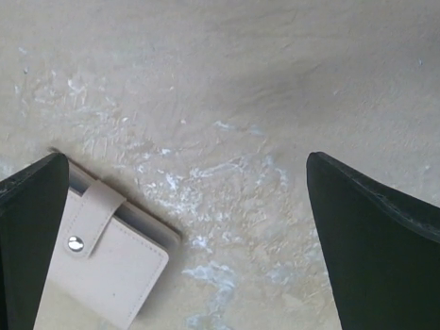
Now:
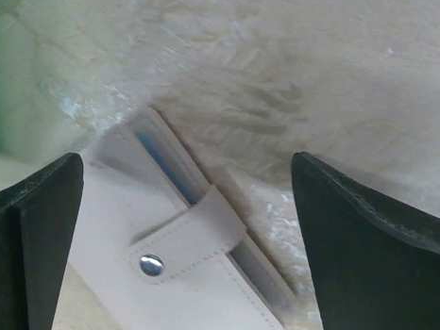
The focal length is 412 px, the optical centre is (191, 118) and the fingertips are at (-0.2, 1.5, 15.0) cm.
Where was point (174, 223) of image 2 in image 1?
[77, 209]
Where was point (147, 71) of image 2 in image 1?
[39, 128]
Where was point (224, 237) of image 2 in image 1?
[107, 206]
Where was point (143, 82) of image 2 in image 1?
[40, 136]
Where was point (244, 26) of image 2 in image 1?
[74, 81]
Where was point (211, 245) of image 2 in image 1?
[103, 214]
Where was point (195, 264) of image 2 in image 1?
[100, 232]
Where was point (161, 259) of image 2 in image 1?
[79, 237]
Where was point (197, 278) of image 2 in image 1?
[106, 242]
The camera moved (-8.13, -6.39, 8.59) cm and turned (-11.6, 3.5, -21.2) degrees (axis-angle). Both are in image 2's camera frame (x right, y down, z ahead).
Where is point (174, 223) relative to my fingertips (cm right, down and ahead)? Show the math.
Same point in image 1: (77, 209)
Lens distortion: small
With the camera's turn undone = (77, 209) rotated by (11.6, -3.5, 21.2) degrees = (41, 75)
Parallax in y = 75 - 223 = -148 px
Pixels from centre = 75 - 118 = -43 px
Depth = (focal length · move down - pixels from centre · move ahead) / parallax = (412 · (-6.39) - (-43) · 8.59) / (-148) = (-2632.68 - (-369.37)) / (-148) = -2263.31 / (-148) = 15.3 cm
Right of the camera = (x - centre x) · depth / focal length = (174 - 191) · 15.3 / 412 = -0.6 cm
Down from the camera = (y - centre y) · depth / focal length = (223 - 118) · 15.3 / 412 = 3.9 cm
Offset = (right, down, depth) - fingertips = (-0.6, 3.9, 15.3) - (-0.2, 1.5, 15.0) = (-0.4, 2.4, 0.3) cm
If I closed now, would that point be between the fingertips? maybe
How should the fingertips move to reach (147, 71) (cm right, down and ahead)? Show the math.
Same point in image 1: (39, 128)
Lens distortion: small
With the camera's turn undone = (39, 128) rotated by (11.6, -3.5, 21.2) degrees = (28, -19)
Parallax in x = 28 - 147 = -119 px
Pixels from centre = 28 - 191 = -163 px
Depth = (focal length · move right - pixels from centre · move ahead) / parallax = (412 · (-8.13) - (-163) · 8.59) / (-119) = (-3349.56 - (-1400.17)) / (-119) = -1949.39 / (-119) = 16.4 cm
Right of the camera = (x - centre x) · depth / focal length = (147 - 191) · 16.4 / 412 = -1.8 cm
Down from the camera = (y - centre y) · depth / focal length = (71 - 118) · 16.4 / 412 = -1.9 cm
Offset = (right, down, depth) - fingertips = (-1.8, -1.9, 16.4) - (-0.2, 1.5, 15.0) = (-1.6, -3.4, 1.4) cm
If I closed now, would that point be between the fingertips? no
